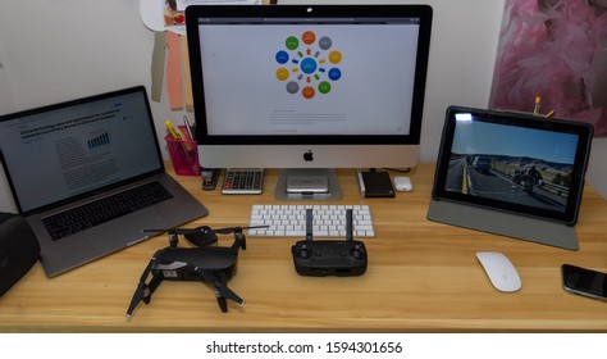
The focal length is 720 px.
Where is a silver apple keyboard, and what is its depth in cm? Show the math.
Location: (320, 223)
Endpoints: (250, 221), (372, 221)
Span in pixels = 372 - 250 = 122 px
Physical span ≈ 27.6 cm
Depth = focal length · physical span / span in pixels = 720 · 27.6 / 122 = 162.9 cm
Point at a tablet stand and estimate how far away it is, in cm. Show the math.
Location: (503, 223)
Endpoints: (428, 209), (576, 239)
Span in pixels = √((576 - 428)² + (239 - 209)²) = 151 px
Physical span ≈ 34.0 cm
Depth = focal length · physical span / span in pixels = 720 · 34.0 / 151 = 162.1 cm
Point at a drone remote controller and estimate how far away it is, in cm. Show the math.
Location: (329, 253)
Endpoints: (291, 251), (365, 255)
Span in pixels = √((365 - 291)² + (255 - 251)²) = 74 px
Physical span ≈ 15.2 cm
Depth = focal length · physical span / span in pixels = 720 · 15.2 / 74 = 147.9 cm
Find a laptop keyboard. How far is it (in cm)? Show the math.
Location: (105, 209)
Endpoints: (46, 228), (165, 189)
Span in pixels = √((165 - 46)² + (228 - 189)²) = 125 px
Physical span ≈ 28.9 cm
Depth = focal length · physical span / span in pixels = 720 · 28.9 / 125 = 166.5 cm
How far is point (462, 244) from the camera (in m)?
1.55
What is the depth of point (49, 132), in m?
1.60
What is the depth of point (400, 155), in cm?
169.1
